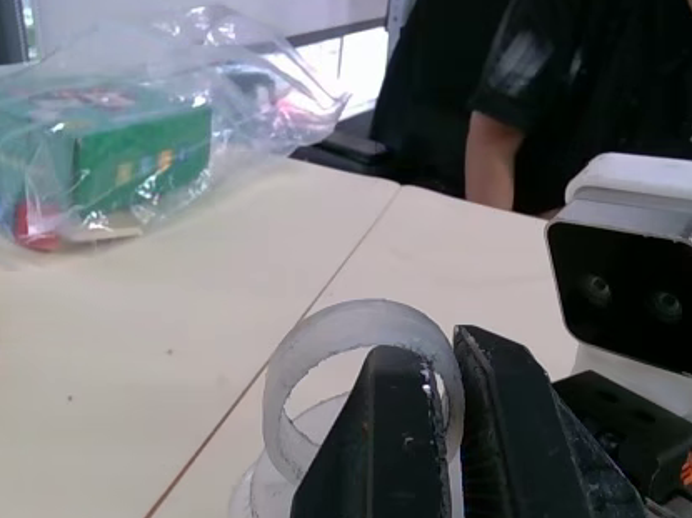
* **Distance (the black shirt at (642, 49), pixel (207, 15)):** 23.1 inches
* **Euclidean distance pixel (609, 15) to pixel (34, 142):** 29.7 inches
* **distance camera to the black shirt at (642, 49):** 34.7 inches
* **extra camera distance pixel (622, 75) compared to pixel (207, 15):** 10.1 inches
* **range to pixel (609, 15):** 34.8 inches
